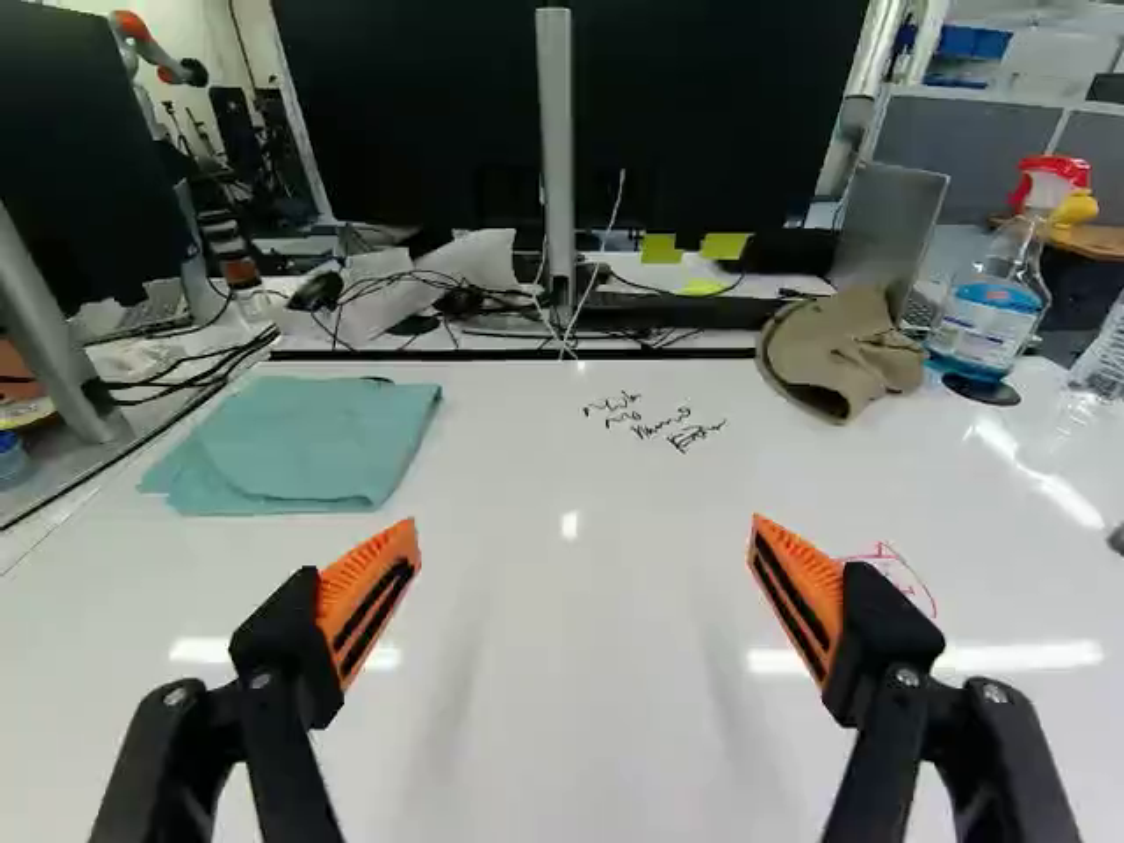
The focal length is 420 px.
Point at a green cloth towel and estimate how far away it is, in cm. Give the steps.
Location: (294, 443)
Endpoints: (177, 448), (421, 442)
Apparent size = √((421 - 177)² + (448 - 442)²) = 244 px
True size ≈ 25.8 cm
Depth = focal length · true size / apparent size = 420 · 25.8 / 244 = 44.4 cm
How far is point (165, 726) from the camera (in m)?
0.092
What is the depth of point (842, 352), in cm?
57.0
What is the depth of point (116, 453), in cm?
50.3
